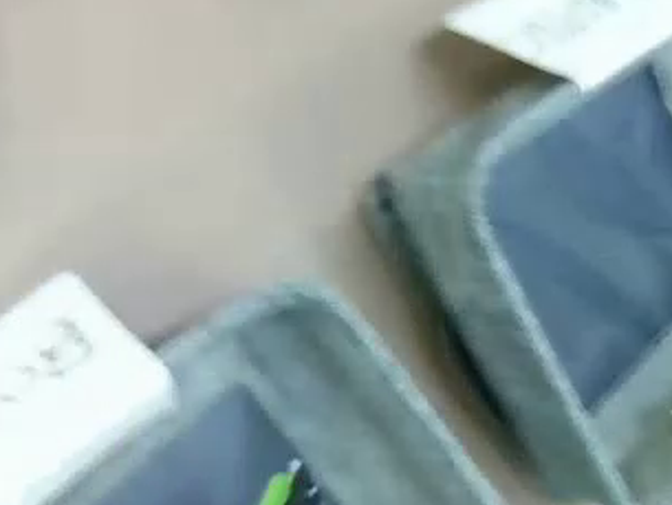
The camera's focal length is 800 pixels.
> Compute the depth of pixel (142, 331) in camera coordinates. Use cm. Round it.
Roughly 37 centimetres
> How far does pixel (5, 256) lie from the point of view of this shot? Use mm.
Roughly 355 millimetres
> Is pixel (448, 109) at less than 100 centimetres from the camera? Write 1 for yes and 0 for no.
1
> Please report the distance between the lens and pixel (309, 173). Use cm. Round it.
Roughly 42 centimetres
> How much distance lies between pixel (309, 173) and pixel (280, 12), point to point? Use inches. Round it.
Roughly 4 inches
